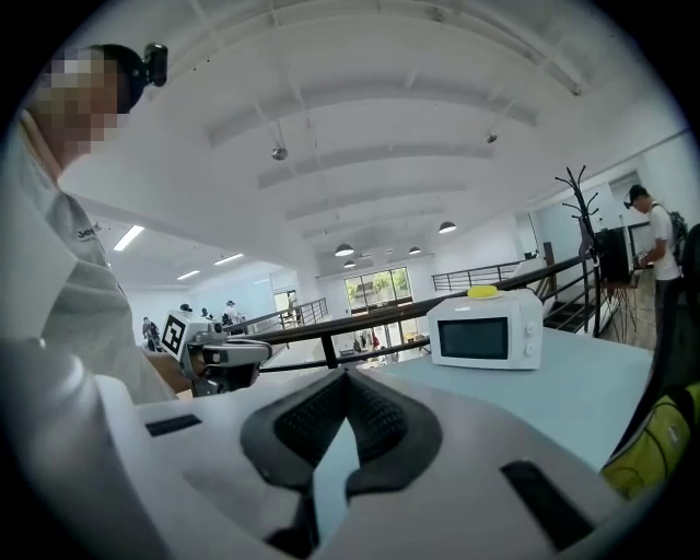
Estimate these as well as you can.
In camera coordinates, the surface at (246, 174) has a depth of 2.50 m.
The camera sees the surface at (366, 244) at a depth of 7.07 m.
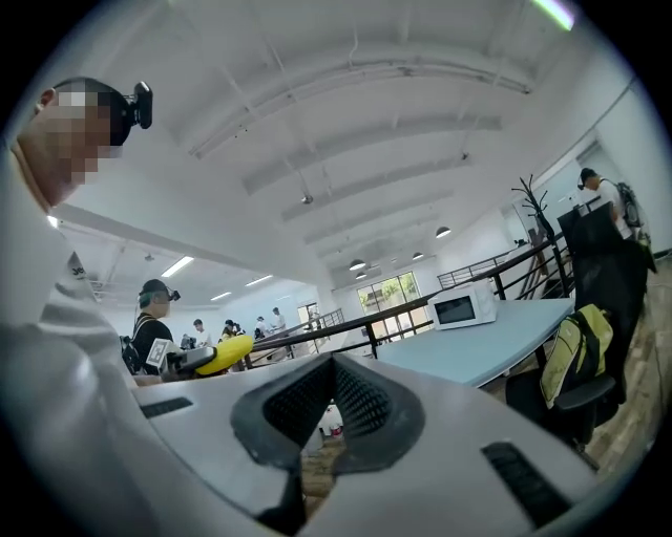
In camera coordinates, the surface at (259, 309) has a depth of 6.08 m.
The camera sees the surface at (257, 167) at a depth of 2.21 m.
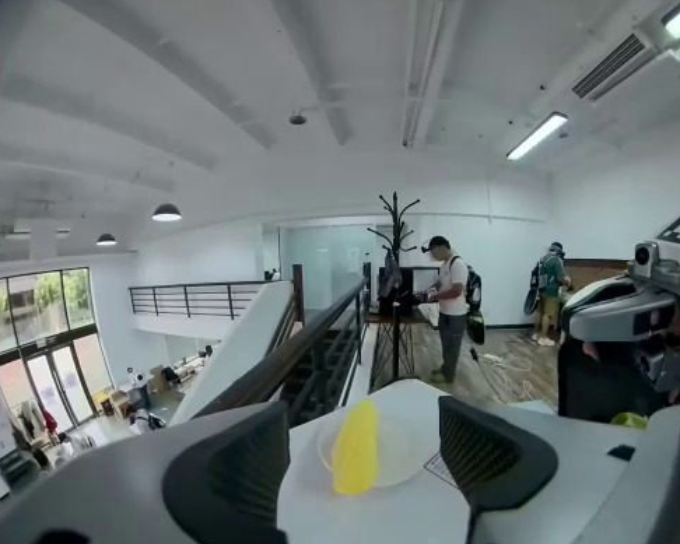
In camera coordinates, the surface at (340, 388) has a depth of 1.55 m.
The camera sees the surface at (490, 360) at a depth of 2.24 m.
